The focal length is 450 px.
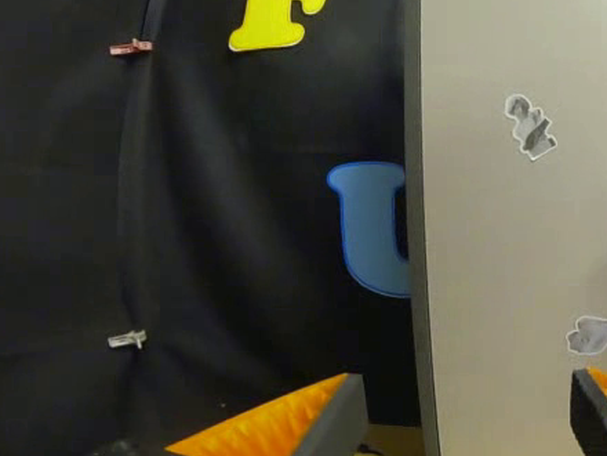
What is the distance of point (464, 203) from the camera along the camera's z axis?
14.68 inches

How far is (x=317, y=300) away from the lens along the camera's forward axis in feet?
3.10

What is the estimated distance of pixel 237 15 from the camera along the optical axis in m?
0.94

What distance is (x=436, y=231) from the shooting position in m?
0.39

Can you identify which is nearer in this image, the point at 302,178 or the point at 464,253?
the point at 464,253

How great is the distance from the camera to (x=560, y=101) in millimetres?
321

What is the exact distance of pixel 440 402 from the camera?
0.40m

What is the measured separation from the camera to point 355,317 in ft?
3.05

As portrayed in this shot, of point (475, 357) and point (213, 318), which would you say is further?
point (213, 318)

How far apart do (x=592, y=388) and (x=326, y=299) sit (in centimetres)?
83.8

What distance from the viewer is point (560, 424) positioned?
1.172 feet

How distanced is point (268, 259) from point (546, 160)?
2.301 ft

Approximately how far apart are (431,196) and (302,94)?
2.022 feet

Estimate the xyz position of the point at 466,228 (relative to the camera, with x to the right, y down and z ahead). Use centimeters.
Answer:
(14.5, 0.2, 37.5)

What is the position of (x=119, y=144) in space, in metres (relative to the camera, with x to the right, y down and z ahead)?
(-0.438, -0.190, 0.943)

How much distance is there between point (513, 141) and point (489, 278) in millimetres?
143

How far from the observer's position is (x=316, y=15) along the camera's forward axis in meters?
0.90

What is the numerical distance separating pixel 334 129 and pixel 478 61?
0.57 meters

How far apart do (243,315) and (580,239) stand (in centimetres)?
78.2

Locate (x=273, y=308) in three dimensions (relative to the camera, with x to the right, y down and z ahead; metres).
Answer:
(-0.073, 0.200, 0.967)

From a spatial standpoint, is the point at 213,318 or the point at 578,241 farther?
the point at 213,318
